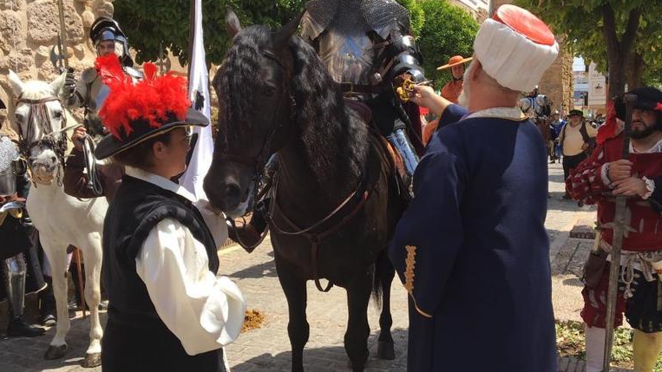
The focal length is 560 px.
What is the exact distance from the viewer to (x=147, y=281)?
1887 mm

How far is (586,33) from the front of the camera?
7.77 meters

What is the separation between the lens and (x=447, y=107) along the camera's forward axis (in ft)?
8.11

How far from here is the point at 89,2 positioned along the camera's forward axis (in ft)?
21.0

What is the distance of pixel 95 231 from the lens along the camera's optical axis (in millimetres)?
4836

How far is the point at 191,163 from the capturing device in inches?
155

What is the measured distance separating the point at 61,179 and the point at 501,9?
3.79 metres

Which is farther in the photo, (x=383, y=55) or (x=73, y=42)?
(x=73, y=42)

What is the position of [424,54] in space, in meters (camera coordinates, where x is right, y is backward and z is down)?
(3.93, -23.64, -5.52)

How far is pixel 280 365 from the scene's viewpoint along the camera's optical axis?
14.4ft

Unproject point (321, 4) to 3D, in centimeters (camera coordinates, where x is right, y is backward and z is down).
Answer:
(-7, -396, -126)

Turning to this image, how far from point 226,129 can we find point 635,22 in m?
5.63

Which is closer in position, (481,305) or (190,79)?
(481,305)

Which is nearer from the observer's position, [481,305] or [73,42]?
[481,305]

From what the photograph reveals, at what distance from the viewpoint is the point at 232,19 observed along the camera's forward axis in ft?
10.2

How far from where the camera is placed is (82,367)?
4550 mm

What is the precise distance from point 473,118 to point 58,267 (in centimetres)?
415

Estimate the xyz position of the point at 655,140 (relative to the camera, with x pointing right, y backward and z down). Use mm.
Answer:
(2015, -3460, -280)

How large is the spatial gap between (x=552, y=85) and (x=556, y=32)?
31087mm

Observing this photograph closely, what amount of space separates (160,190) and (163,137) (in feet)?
0.65

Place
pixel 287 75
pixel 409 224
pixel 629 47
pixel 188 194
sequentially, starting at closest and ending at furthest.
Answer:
pixel 409 224, pixel 188 194, pixel 287 75, pixel 629 47

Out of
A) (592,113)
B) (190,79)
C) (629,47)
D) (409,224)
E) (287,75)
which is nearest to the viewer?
(409,224)

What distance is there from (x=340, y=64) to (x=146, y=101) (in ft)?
6.81
